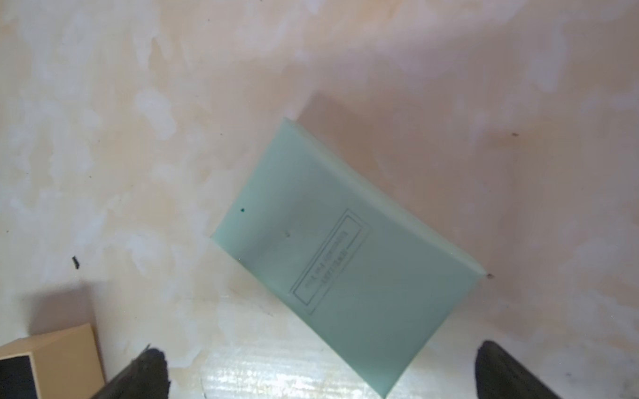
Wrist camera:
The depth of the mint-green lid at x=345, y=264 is 4.8 inches.
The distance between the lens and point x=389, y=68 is 4.5 inches.
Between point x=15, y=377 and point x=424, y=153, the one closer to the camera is point x=424, y=153.
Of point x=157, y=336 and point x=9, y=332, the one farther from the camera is point x=9, y=332.
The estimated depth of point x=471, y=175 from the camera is 4.3 inches.
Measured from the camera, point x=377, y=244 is 4.7 inches away.
